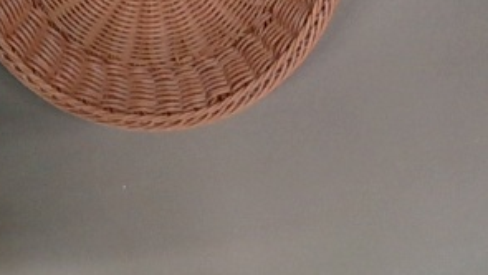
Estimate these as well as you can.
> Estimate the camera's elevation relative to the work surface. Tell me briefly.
The camera is 20.9 inches above the work surface.
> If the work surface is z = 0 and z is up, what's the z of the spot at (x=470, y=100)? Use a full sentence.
Measured up from the work surface, the spot at (x=470, y=100) is at 0.0 inches.
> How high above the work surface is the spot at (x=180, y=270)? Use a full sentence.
Relative to the work surface, the height of the spot at (x=180, y=270) is 0.0 inches.
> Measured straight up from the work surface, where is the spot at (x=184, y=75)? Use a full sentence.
Relative to the work surface, the height of the spot at (x=184, y=75) is 0.8 inches.
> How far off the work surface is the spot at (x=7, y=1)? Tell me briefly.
The spot at (x=7, y=1) is 1.2 inches above the work surface.
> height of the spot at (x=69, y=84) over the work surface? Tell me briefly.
The spot at (x=69, y=84) is 1.7 inches above the work surface.
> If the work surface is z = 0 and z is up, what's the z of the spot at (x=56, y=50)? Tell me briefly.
The spot at (x=56, y=50) is 1.0 inches above the work surface.
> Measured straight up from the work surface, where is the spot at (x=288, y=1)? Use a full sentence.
Relative to the work surface, the height of the spot at (x=288, y=1) is 1.1 inches.
